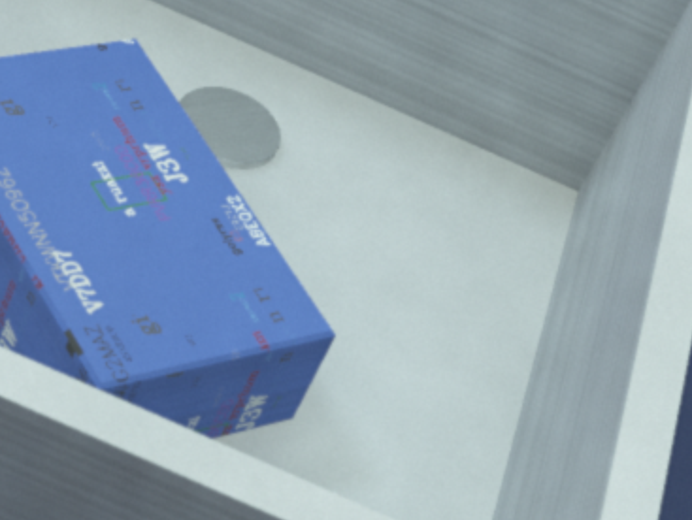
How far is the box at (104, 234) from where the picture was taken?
roughly 42.7 centimeters
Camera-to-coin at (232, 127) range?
roughly 49.8 centimeters
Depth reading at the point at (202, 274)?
roughly 42.9 centimeters
